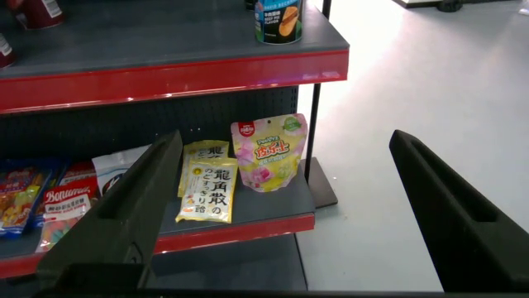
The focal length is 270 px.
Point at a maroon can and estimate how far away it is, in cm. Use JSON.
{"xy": [37, 13], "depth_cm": 43.3}
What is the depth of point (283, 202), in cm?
69.8
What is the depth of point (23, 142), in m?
0.747
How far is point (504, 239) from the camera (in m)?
0.074
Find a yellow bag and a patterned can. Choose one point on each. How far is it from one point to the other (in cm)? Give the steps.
Yellow bag: at (207, 205), depth ≈ 66.6 cm
Patterned can: at (278, 12), depth ≈ 33.9 cm
Offset in the image plane ≈ 34.5 cm
Depth offset = 66.6 - 33.9 = 32.7 cm
Total distance = √(offset in the image plane² + depth offset²) = √(34.5² + 32.7²) = 47.5 cm
